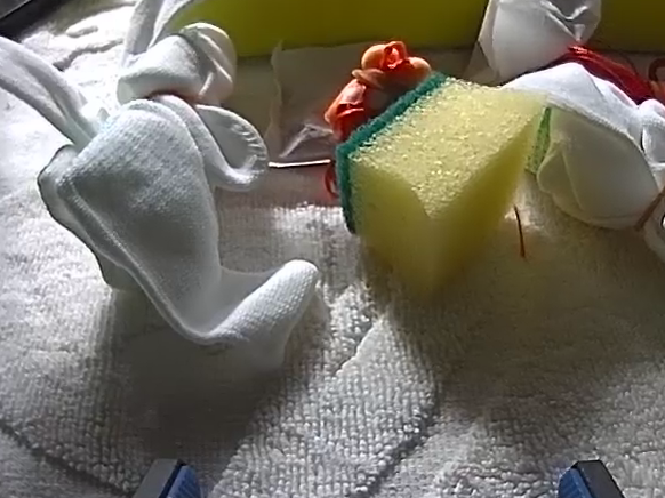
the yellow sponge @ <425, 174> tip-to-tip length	5 cm
